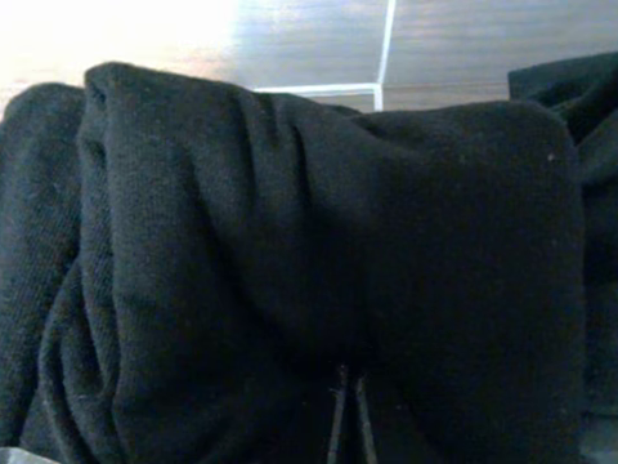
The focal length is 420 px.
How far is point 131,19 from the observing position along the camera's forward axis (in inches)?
8.51

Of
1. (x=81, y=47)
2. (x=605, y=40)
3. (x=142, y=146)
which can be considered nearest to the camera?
(x=142, y=146)

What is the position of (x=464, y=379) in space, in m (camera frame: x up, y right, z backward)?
(-0.031, 0.032, -0.085)

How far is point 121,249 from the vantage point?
0.266 ft

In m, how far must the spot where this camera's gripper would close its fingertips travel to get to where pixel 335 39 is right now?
0.16

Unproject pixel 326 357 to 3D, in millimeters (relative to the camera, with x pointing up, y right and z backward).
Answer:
(-26, 4, -88)

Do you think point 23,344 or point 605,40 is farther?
point 605,40

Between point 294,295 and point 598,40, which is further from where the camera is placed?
point 598,40

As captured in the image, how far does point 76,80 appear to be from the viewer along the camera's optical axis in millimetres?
221

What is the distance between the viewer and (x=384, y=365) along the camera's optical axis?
86 mm

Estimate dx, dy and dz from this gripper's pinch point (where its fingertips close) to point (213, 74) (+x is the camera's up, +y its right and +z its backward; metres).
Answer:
(0.111, -0.053, -0.113)

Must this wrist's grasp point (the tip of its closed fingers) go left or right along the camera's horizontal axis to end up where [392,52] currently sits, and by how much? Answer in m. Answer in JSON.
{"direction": "right", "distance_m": 0.031}

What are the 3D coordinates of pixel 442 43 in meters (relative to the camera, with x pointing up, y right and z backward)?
(0.087, 0.061, -0.187)

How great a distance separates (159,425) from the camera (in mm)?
82

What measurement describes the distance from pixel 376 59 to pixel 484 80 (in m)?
0.05

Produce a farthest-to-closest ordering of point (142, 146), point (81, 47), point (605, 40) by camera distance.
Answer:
point (81, 47)
point (605, 40)
point (142, 146)

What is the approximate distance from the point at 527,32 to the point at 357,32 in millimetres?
77

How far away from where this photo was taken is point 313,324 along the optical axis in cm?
8.8

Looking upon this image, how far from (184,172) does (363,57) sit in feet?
0.46

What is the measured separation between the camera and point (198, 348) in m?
0.08

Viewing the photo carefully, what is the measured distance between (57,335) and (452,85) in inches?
6.89

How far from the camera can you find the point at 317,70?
7.79 inches

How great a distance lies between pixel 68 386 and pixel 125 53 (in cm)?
18.3

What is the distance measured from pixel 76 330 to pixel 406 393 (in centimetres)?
6.8

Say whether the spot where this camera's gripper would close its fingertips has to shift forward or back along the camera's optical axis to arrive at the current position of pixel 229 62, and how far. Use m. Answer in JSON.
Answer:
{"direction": "forward", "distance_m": 0.111}

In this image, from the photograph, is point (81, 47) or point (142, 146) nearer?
point (142, 146)

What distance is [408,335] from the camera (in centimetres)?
8.6
